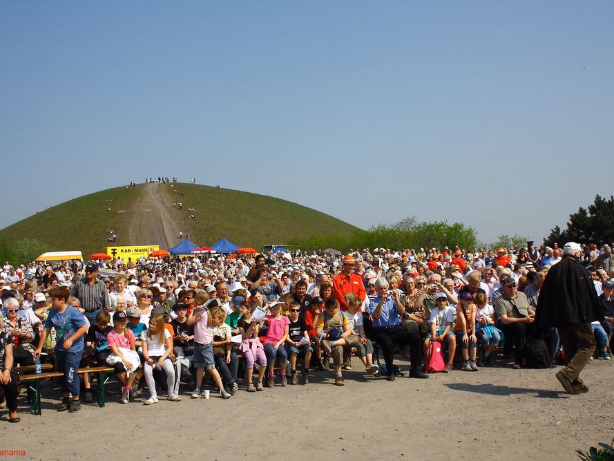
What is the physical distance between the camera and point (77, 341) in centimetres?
769

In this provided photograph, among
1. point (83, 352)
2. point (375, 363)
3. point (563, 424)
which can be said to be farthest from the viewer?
point (375, 363)

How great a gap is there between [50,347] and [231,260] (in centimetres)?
2756

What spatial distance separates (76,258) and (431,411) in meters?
50.2

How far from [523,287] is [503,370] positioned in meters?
2.64

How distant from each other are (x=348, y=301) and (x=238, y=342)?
6.28 ft

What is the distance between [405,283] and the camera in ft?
33.4

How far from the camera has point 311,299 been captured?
9.40 m

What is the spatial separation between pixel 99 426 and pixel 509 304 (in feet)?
22.6

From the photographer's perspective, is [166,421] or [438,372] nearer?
[166,421]

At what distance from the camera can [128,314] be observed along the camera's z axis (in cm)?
849

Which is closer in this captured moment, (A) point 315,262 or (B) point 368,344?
(B) point 368,344

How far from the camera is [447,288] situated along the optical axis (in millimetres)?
10198

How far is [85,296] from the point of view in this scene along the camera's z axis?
988cm

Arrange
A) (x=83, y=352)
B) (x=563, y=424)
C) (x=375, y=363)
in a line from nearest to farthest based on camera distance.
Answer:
(x=563, y=424), (x=83, y=352), (x=375, y=363)

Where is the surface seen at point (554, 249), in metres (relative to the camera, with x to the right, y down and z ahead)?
(7.71, 0.61, 17.63)

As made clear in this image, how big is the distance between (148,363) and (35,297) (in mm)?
4489

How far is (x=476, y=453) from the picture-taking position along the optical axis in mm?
5458

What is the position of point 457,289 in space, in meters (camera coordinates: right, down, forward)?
(3.06, 1.21, 11.47)

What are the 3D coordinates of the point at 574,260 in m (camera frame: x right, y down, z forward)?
(3.52, 0.39, 7.44)

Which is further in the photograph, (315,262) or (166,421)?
(315,262)

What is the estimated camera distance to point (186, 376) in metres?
8.71

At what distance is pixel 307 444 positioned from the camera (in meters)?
5.89
